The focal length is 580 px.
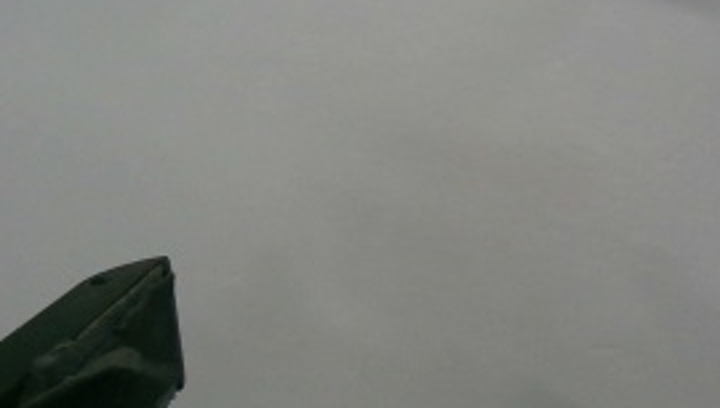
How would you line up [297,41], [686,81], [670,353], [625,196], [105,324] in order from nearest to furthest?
[105,324] → [670,353] → [625,196] → [686,81] → [297,41]

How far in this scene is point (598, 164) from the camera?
0.17m

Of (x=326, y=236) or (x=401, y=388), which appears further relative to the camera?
(x=326, y=236)

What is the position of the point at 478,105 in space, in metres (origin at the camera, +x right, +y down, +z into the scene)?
(0.038, -0.032, 0.187)

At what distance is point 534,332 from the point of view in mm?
140

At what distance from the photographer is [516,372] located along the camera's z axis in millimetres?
135

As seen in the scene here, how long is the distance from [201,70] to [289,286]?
97 millimetres

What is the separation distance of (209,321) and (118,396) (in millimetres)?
82

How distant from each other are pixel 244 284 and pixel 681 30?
0.17 meters

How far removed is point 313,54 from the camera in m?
0.21

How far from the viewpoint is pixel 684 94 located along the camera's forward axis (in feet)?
0.58

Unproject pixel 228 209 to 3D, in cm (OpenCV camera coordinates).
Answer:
(-3.8, 0.2, 17.5)

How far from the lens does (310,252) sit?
16.2 centimetres

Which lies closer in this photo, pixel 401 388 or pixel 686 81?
pixel 401 388

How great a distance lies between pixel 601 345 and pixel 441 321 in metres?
0.04

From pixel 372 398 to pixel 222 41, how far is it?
0.15m

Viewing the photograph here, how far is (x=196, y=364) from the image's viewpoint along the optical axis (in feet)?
0.48

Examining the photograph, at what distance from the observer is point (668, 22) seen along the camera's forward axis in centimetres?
19.7

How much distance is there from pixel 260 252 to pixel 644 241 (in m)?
0.10

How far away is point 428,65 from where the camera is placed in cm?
20.1

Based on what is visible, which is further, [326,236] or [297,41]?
[297,41]

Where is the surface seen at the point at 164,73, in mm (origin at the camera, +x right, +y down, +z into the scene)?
(-69, -46, 216)

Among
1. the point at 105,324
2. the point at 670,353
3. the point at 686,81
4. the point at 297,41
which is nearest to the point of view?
the point at 105,324
